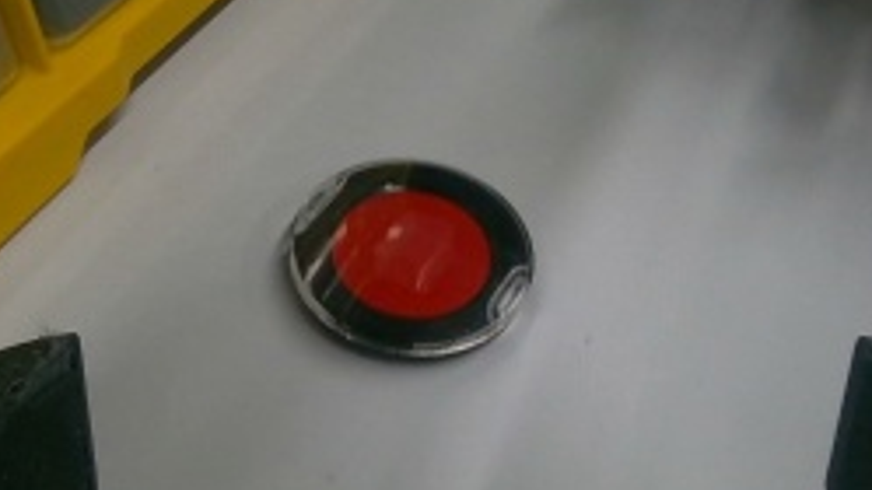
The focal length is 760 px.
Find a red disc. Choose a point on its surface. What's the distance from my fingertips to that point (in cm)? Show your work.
Where the fingertips would meet: pixel (461, 355), depth ≈ 11.2 cm
Red disc: pixel (411, 250), depth ≈ 19.1 cm
Ahead = object depth - fingertip depth = 19.1 - 11.2 = 7.9 cm
Right of the fingertips ≈ -0.5 cm
Down from the fingertips ≈ -2.2 cm
Straight-line distance = sqrt(ahead^2 + right^2 + down^2) = sqrt(7.9^2 + (-0.5)^2 + (-2.2)^2) = 8.2 cm
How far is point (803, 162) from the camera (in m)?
0.233
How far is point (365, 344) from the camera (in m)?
0.174
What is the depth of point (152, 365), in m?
0.176
